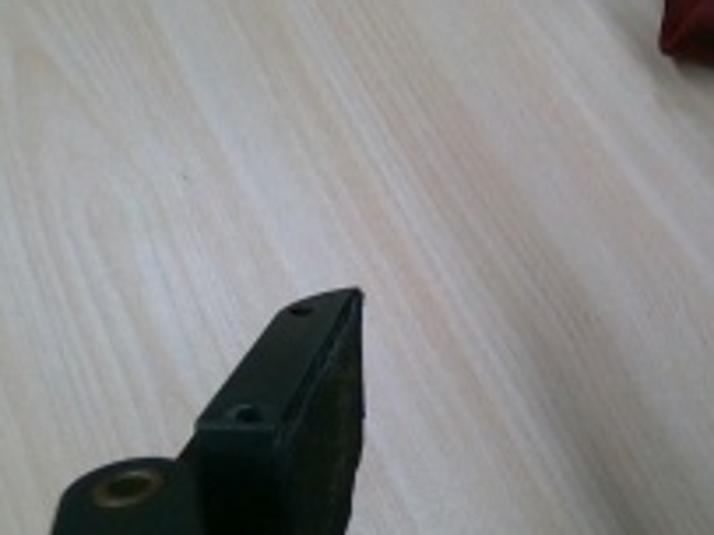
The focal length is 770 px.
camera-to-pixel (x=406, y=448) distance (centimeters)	17.1
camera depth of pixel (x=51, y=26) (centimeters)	22.8
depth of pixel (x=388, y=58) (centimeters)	19.5
